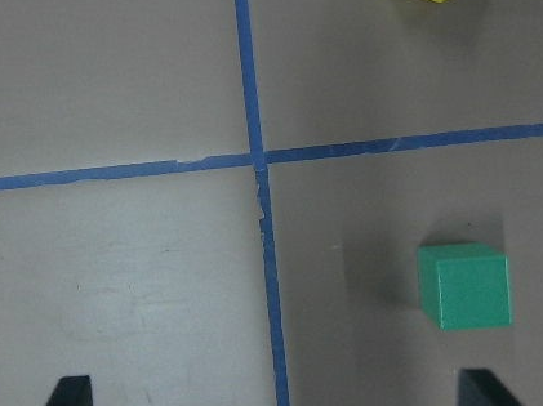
Can the hand, opened 4 centimeters, get around the green cube? (Y/N)
N.
Depth to the green cube, please. Use cm. Answer in a sentence.
The image puts the green cube at a depth of 41.0 centimeters.
